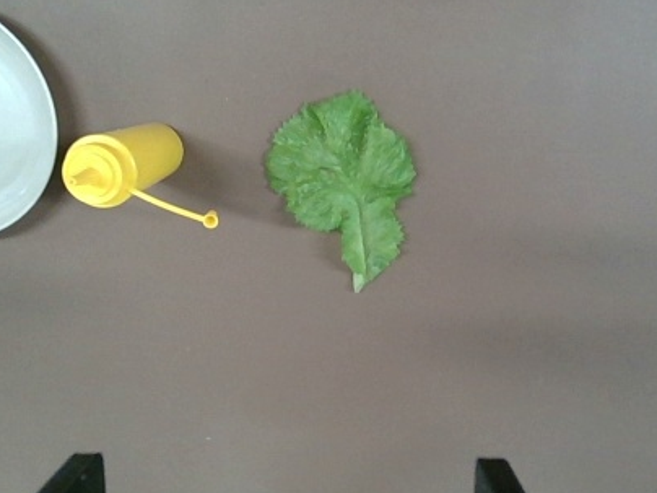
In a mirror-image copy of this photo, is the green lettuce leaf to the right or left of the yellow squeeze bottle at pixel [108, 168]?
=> Left.
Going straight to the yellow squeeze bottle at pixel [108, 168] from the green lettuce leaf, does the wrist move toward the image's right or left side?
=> Left.
